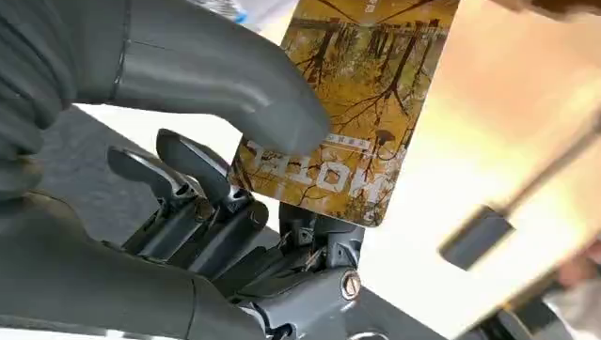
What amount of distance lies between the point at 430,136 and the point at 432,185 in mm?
54

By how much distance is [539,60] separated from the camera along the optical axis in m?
0.312

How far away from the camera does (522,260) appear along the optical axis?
0.481 metres

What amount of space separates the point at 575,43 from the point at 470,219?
0.592 feet

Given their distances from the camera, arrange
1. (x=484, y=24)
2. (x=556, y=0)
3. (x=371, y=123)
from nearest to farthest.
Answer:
(x=371, y=123)
(x=556, y=0)
(x=484, y=24)

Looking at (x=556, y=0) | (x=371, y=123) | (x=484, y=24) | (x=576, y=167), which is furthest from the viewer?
(x=576, y=167)

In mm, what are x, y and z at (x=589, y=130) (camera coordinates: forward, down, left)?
(373, -38, -276)

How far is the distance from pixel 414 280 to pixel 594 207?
237 millimetres

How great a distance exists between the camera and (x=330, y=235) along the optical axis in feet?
0.462

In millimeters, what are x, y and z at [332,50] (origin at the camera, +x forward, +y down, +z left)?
(134, -39, -11)

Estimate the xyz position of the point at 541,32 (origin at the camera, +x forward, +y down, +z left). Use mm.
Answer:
(298, -103, -180)

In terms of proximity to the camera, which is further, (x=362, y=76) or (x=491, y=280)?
(x=491, y=280)

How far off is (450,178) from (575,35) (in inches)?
5.77

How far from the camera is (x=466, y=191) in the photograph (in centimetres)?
37.6

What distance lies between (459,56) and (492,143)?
9.8 cm

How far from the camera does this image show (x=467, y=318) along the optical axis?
52.6 centimetres

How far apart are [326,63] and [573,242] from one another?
511mm

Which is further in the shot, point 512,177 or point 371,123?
point 512,177

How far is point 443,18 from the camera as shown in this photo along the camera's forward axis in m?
0.121

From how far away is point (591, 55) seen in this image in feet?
1.043

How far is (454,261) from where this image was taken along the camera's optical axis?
416mm

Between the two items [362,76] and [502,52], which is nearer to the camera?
[362,76]

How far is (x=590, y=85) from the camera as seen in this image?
33.7cm
